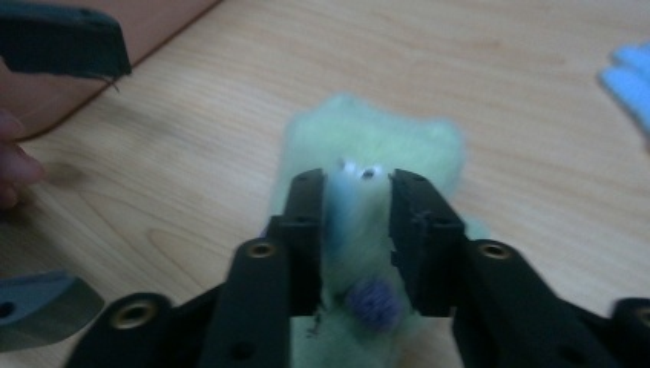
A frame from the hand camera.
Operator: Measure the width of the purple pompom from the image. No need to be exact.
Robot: 11 millimetres.
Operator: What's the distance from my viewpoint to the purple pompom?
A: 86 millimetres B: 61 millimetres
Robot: A: 86 millimetres
